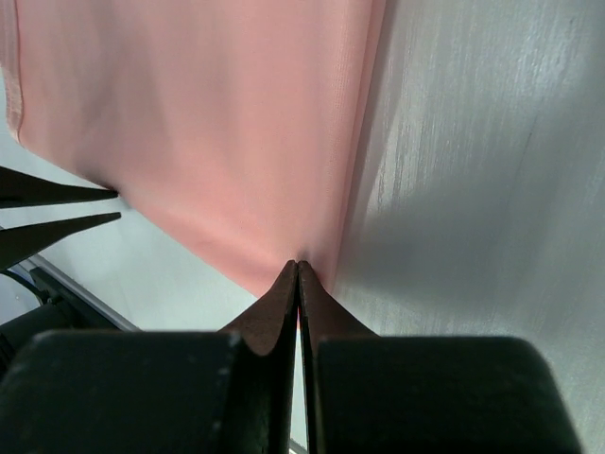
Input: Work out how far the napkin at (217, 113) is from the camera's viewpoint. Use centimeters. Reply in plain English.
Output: The depth of the napkin at (217, 113) is 14.8 cm.
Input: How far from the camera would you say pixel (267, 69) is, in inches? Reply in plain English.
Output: From the viewpoint of this photo, pixel (267, 69) is 4.9 in away.
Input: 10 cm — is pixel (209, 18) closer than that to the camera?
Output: no
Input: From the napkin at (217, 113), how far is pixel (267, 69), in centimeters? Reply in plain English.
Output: The real-world distance between the napkin at (217, 113) and pixel (267, 69) is approximately 3.3 cm.
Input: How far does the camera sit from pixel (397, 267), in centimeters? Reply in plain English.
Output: The distance between the lens and pixel (397, 267) is 12.4 cm.
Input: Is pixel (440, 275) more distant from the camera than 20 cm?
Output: no
